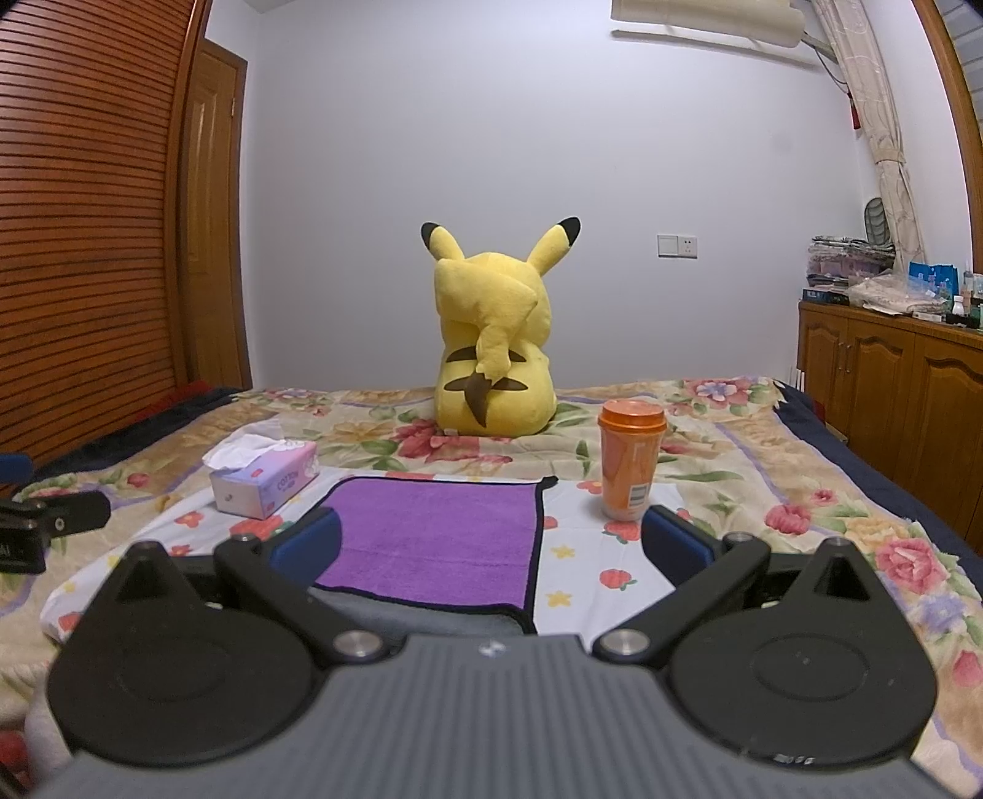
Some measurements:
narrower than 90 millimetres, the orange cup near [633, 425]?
Yes.
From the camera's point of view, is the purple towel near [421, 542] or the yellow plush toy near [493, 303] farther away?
The yellow plush toy.
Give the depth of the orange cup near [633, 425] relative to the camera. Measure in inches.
19.0 inches.
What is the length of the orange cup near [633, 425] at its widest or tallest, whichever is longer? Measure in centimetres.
14.3 centimetres.
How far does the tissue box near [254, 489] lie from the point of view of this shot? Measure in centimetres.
50.4 centimetres.
